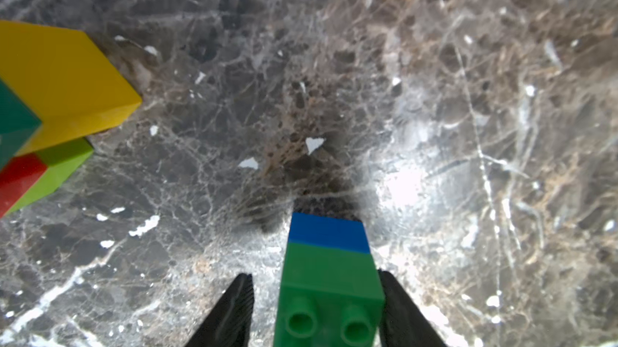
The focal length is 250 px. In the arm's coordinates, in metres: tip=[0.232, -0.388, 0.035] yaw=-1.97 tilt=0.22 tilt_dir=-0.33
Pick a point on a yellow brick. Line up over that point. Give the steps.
Yellow brick: at (48, 62)
Going straight down, the gripper lands at: (311, 247)
Error right in the picture ≈ -0.077 m
Error up in the picture ≈ 0.076 m
Picture right, in the arm's axes = (cos(yaw), sin(yaw)) = (cos(-1.97), sin(-1.97)) = (-0.389, -0.921)
Picture up, in the arm's axes = (-sin(yaw), cos(yaw)) = (0.921, -0.389)
Move = error right × picture right + error up × picture up = -0.077 × (-0.389, -0.921) + 0.076 × (0.921, -0.389) = (0.100, 0.041) m
Goal = tip + move = (0.232, -0.388) + (0.100, 0.041) = (0.332, -0.347) m
Distance to move = √(0.100² + 0.041²) = 0.108 m
Lined up before the move (within 0.02 m)? 0.108 ≥ 0.02, so no
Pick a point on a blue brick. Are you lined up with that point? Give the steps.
Blue brick: at (315, 230)
Going straight down, the gripper lands at: (311, 247)
Error right in the picture ≈ 0.002 m
Error up in the picture ≈ 0.016 m
Picture right, in the arm's axes = (cos(yaw), sin(yaw)) = (cos(-1.97), sin(-1.97)) = (-0.389, -0.921)
Picture up, in the arm's axes = (-sin(yaw), cos(yaw)) = (0.921, -0.389)
Move = error right × picture right + error up × picture up = 0.002 × (-0.389, -0.921) + 0.016 × (0.921, -0.389) = (0.014, -0.008) m
Goal = tip + move = (0.232, -0.388) + (0.014, -0.008) = (0.246, -0.396) m
Distance to move = √(0.014² + (-0.008)²) = 0.016 m
Lined up (within 0.02 m)? 0.016 < 0.02, so yes
